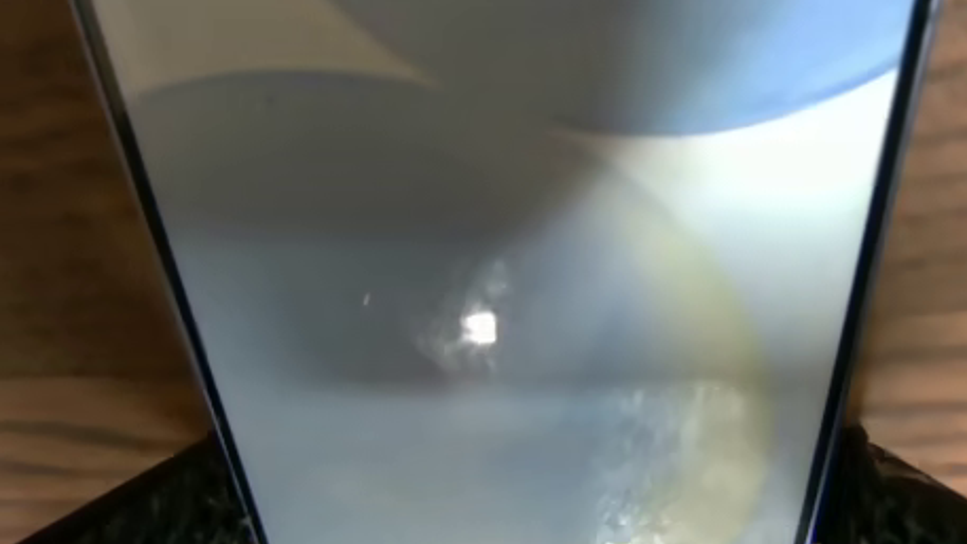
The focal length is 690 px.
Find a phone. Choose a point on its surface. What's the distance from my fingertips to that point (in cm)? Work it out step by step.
Where the fingertips would meet: at (541, 473), depth ~ 9.5 cm
Phone: at (506, 229), depth ~ 7.4 cm
Forward = object depth - fingertip depth = 7.4 - 9.5 = -2.1 cm
Right of the fingertips ~ -0.3 cm
Down from the fingertips ~ -3.4 cm
Straight-line distance = sqrt(forward**2 + right**2 + down**2) = sqrt((-2.1)**2 + (-0.3)**2 + (-3.4)**2) = 4.0 cm
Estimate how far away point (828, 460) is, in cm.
9.0
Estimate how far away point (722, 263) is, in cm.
7.6
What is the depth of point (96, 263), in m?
0.08
